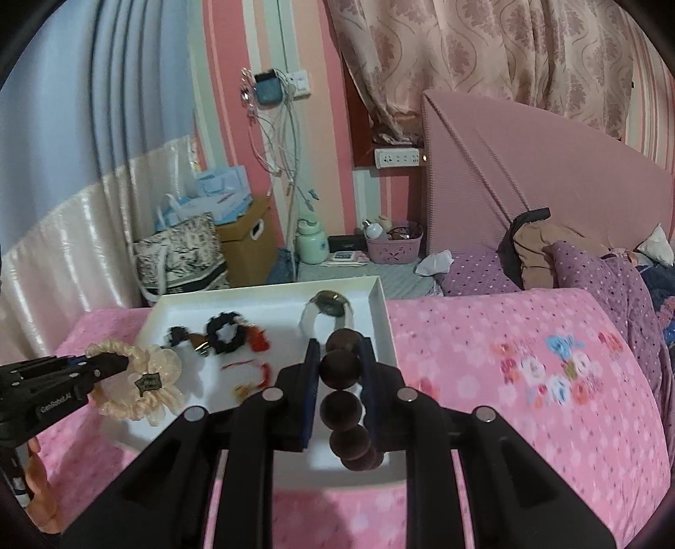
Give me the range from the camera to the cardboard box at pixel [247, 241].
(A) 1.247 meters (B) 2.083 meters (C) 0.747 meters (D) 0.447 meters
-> C
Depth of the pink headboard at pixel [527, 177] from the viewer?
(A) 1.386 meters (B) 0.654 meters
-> B
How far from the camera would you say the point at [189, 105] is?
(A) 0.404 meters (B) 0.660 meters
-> B
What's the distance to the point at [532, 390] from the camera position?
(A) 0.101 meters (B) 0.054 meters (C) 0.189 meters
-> C
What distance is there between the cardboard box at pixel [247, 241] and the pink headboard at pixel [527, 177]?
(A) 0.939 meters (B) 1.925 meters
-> A
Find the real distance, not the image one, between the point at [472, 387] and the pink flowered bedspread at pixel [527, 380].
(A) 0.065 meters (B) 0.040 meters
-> A
